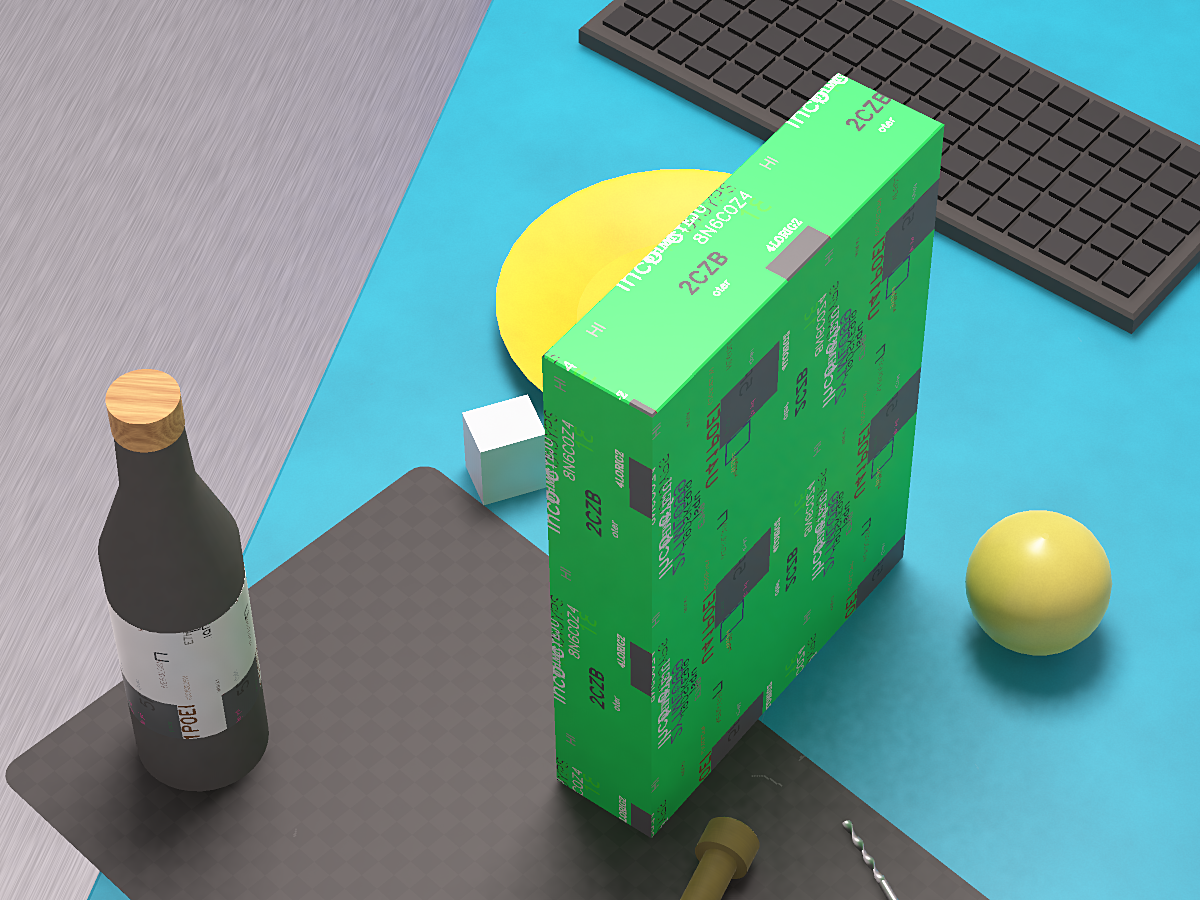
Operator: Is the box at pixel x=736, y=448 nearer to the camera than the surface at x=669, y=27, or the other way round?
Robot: The box at pixel x=736, y=448
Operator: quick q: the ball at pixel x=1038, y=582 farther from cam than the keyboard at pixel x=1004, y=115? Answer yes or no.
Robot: No
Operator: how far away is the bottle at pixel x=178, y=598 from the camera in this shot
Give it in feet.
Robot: 4.4 feet
